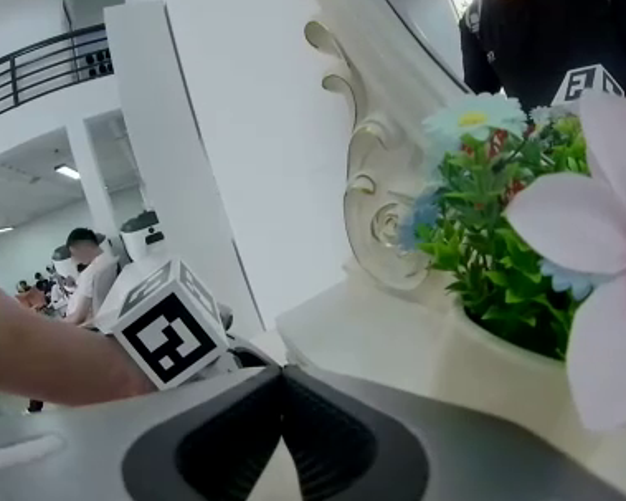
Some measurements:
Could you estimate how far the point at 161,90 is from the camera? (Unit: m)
0.727 meters.
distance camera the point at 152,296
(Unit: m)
0.151 meters.
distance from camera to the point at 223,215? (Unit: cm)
94.5 centimeters.
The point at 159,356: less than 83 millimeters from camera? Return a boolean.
False
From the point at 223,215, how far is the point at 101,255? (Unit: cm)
161.3 centimeters.
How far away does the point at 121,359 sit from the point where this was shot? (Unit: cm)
15.0 centimeters.
